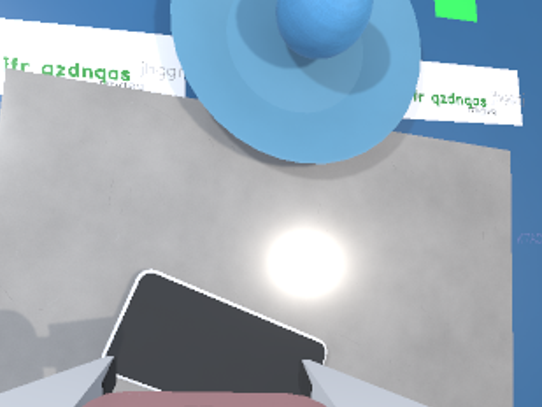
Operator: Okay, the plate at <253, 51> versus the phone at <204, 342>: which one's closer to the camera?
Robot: the phone
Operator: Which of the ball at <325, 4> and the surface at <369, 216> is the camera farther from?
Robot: the surface at <369, 216>
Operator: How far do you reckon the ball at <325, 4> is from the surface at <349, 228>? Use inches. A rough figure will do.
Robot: 6in
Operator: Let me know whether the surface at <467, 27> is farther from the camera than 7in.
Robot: yes
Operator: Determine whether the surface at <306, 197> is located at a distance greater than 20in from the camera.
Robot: no
